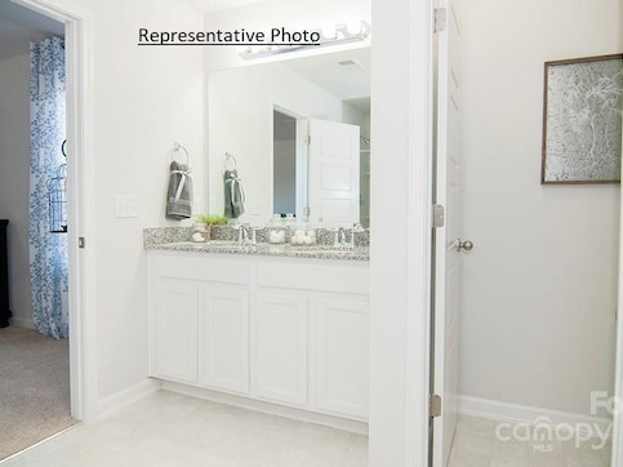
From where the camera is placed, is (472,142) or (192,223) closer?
(472,142)

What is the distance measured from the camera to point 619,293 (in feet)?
3.88

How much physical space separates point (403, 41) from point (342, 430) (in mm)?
1839

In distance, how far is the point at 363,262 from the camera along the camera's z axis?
2.10 m

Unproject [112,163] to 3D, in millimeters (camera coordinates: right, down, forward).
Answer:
(-1101, -389, 2430)

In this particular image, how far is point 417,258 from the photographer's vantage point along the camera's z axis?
138 centimetres

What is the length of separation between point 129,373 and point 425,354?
6.13ft

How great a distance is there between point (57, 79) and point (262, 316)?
2.97 meters

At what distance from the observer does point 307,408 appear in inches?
89.0

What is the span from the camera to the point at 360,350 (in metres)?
2.12

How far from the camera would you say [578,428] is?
2233 mm

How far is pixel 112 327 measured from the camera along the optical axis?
2.45 meters

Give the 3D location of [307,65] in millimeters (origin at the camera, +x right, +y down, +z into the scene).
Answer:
(-26, -1088, 2838)

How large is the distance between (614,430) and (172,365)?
2.21 meters

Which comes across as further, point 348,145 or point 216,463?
point 348,145

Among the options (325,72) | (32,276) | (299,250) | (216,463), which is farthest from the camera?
(32,276)

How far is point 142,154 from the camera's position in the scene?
264cm

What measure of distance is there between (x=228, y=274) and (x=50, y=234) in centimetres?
233

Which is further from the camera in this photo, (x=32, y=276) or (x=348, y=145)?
(x=32, y=276)

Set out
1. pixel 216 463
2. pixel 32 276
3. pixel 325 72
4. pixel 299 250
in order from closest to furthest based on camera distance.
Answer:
pixel 216 463
pixel 299 250
pixel 325 72
pixel 32 276

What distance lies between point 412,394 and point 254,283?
119cm

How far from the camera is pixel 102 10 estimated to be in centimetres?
236

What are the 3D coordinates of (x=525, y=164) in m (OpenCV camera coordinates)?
(1.12, -0.36, 2.31)
